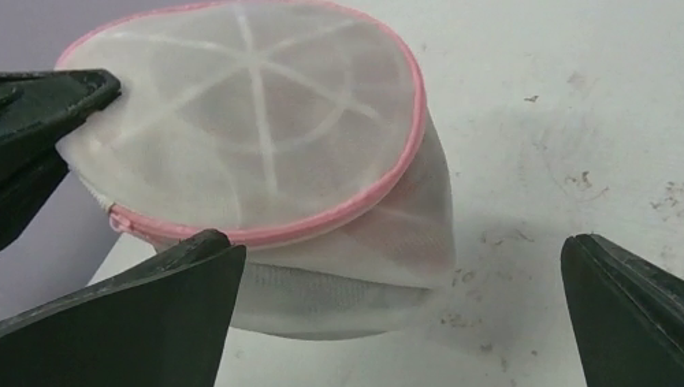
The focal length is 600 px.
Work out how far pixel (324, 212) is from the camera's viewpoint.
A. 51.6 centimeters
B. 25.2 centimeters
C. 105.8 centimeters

B

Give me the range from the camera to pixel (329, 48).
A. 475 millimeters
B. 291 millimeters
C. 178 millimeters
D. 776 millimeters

B

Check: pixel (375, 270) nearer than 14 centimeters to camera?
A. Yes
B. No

B

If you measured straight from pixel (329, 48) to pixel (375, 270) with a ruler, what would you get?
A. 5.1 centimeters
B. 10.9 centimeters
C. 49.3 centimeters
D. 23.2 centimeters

B

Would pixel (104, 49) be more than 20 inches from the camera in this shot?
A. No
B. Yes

A

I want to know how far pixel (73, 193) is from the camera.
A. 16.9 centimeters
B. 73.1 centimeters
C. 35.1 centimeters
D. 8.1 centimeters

B

